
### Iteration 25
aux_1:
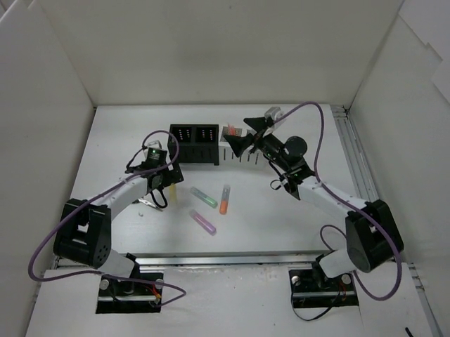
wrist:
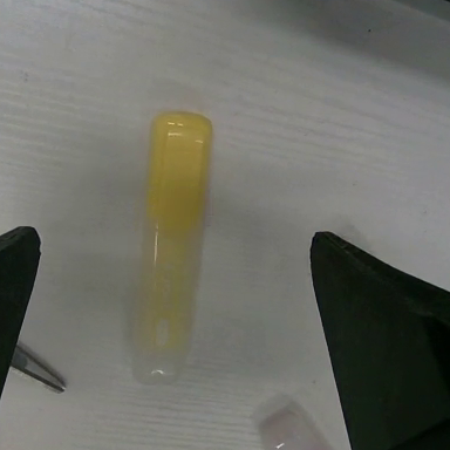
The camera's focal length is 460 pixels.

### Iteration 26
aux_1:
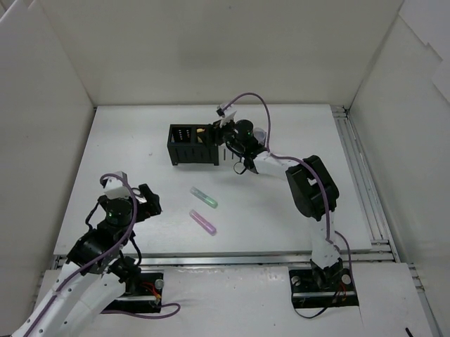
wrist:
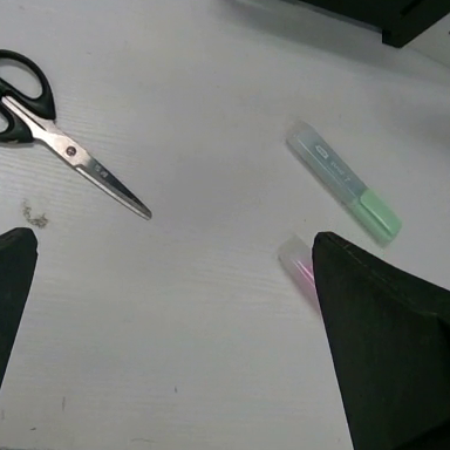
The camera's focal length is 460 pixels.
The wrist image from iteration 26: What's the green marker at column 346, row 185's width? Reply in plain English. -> Side to side, the width of the green marker at column 346, row 185 is about 2.4 centimetres.
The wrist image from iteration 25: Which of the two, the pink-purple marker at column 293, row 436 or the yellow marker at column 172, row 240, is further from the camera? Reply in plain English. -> Measured from the camera, the farther of the pink-purple marker at column 293, row 436 and the yellow marker at column 172, row 240 is the pink-purple marker.
